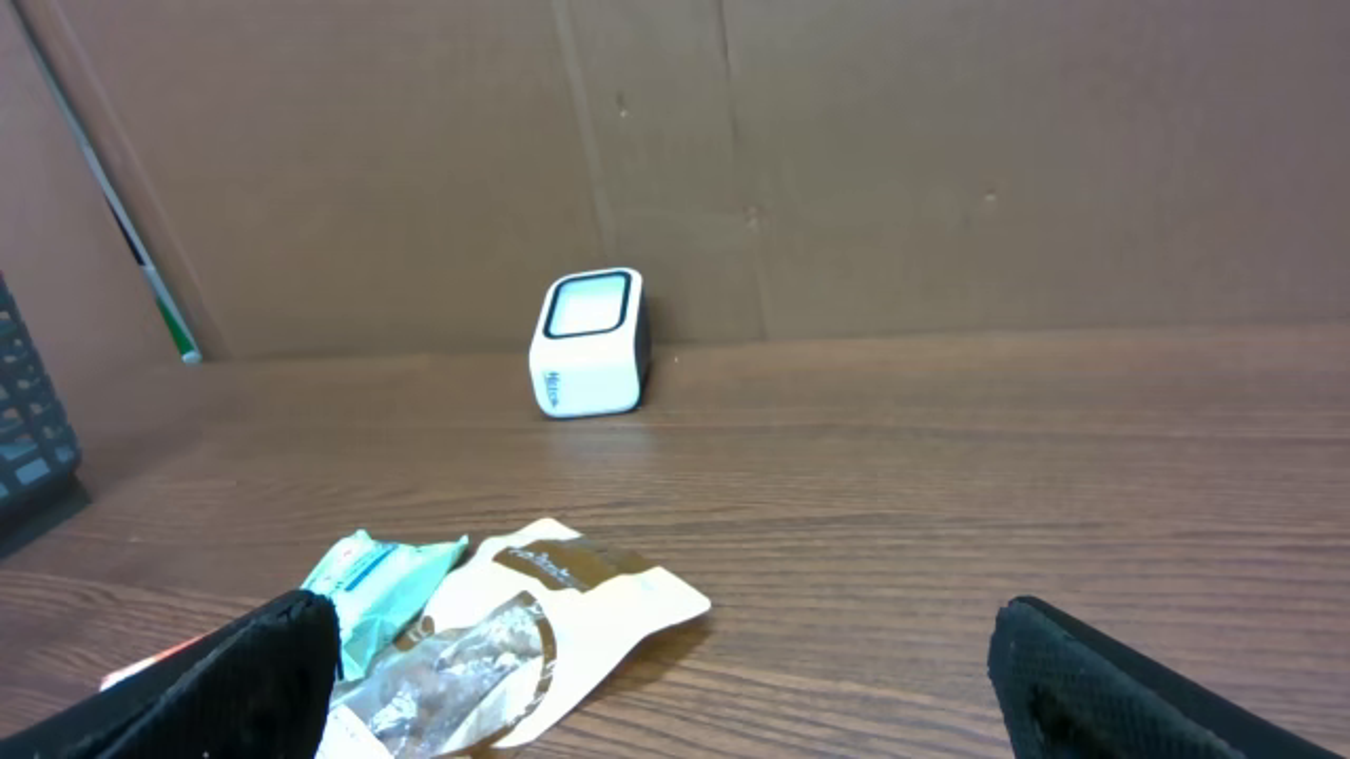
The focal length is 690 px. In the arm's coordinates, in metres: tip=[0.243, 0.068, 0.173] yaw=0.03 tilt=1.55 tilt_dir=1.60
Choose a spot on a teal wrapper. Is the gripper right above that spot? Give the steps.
Teal wrapper: at (376, 576)
Where the gripper would land: below the picture
Gap right in the picture ≈ -0.193 m
Gap up in the picture ≈ 0.218 m
Picture right, in the arm's axes = (cos(yaw), sin(yaw)) = (cos(0.03), sin(0.03)) = (1.000, 0.030)
Picture up, in the arm's axes = (-sin(yaw), cos(yaw)) = (-0.030, 1.000)
Move = gap right × picture right + gap up × picture up = -0.193 × (1.000, 0.030) + 0.218 × (-0.030, 1.000) = (-0.200, 0.212) m
New position = tip + move = (0.243, 0.068) + (-0.200, 0.212) = (0.043, 0.280) m
Distance to move = √((-0.200)² + 0.212²) = 0.291 m
Lined up (within 0.02 m)? 0.291 ≥ 0.02, so no
